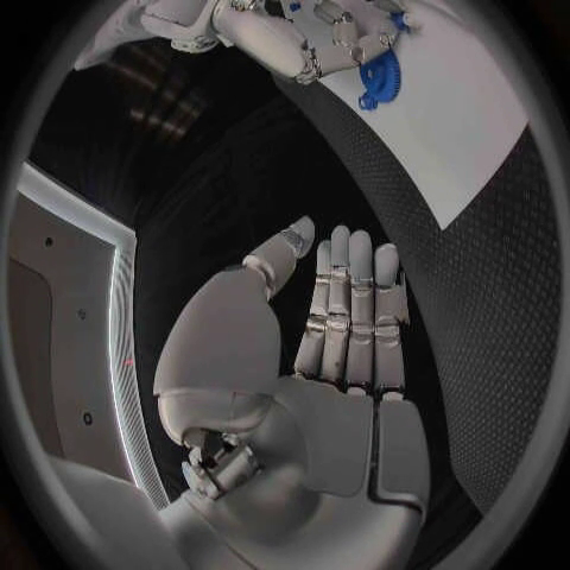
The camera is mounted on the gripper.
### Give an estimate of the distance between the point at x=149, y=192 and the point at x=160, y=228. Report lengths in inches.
13.4 in.

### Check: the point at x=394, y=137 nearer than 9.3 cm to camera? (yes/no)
No.

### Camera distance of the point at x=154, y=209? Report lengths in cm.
131.2 cm.

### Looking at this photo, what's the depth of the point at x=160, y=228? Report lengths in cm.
125.3 cm.

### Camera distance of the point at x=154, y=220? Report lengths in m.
1.300 m.

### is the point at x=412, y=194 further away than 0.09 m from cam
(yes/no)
Yes.

